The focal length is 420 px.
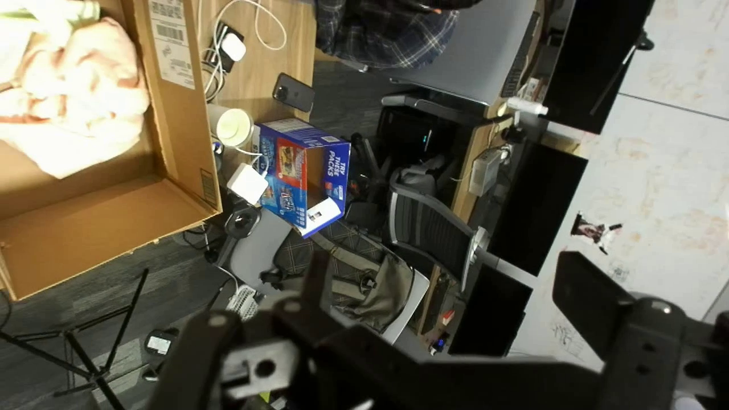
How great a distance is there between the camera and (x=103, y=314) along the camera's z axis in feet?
6.12

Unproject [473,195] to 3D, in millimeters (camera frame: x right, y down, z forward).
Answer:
(697, -80, 2716)

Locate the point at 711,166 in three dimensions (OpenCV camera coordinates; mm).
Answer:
(1930, -228, 2336)

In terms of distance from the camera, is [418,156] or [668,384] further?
[418,156]

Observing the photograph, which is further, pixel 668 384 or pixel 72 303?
pixel 72 303

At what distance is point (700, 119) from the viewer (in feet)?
7.65

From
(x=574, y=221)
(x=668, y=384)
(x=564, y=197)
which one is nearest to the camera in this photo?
(x=668, y=384)

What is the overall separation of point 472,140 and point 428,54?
1.31m

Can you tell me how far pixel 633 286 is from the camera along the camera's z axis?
8.728 feet

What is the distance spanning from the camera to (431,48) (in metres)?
1.16

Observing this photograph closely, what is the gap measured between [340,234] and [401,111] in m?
1.33

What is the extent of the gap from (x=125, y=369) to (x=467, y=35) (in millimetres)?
2233

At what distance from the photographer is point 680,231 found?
2.47 m

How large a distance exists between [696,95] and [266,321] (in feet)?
9.75

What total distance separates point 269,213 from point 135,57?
0.94 metres

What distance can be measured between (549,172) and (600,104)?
507 millimetres

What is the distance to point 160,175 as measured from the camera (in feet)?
3.17

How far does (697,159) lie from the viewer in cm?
236.8

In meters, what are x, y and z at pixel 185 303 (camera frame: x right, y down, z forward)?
(-0.957, 0.511, 2.210)

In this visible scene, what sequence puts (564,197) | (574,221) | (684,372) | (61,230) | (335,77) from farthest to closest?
(574,221) > (564,197) > (335,77) > (61,230) > (684,372)

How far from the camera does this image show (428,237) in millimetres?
2515

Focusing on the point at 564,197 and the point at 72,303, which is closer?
the point at 72,303

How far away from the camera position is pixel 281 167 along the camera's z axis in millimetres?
1125
